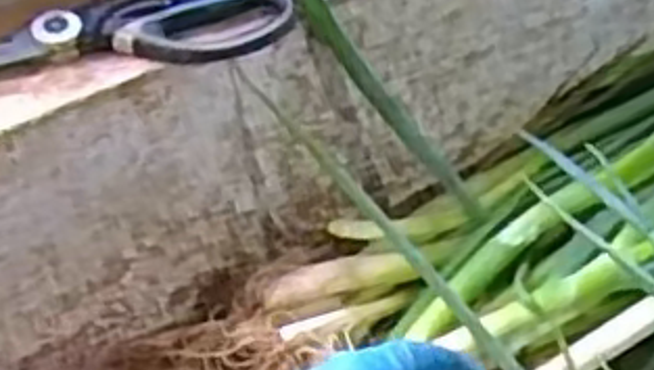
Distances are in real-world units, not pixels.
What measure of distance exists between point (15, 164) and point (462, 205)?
0.848 feet

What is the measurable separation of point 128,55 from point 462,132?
0.24 m

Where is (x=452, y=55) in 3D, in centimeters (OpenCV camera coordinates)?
(7.2, -7.4, 67.8)

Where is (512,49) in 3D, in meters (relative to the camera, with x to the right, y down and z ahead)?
(0.110, -0.081, 0.707)

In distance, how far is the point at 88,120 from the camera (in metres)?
0.55

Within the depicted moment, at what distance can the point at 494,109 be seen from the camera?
2.393ft

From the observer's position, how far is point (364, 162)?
682mm

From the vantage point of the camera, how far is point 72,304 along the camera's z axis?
607mm

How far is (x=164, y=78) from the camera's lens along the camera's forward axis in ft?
1.85

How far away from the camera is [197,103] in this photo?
0.58 meters

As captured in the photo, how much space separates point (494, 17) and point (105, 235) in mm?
257

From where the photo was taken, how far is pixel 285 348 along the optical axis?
23.64 inches

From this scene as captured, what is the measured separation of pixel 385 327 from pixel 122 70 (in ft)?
0.69

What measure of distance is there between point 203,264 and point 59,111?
0.493 ft

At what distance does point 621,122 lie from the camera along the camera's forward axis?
0.72 m

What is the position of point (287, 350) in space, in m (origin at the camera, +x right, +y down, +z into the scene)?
(-0.021, 0.086, 0.600)

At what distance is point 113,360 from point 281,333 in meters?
0.10

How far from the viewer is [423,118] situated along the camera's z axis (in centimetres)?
69.0
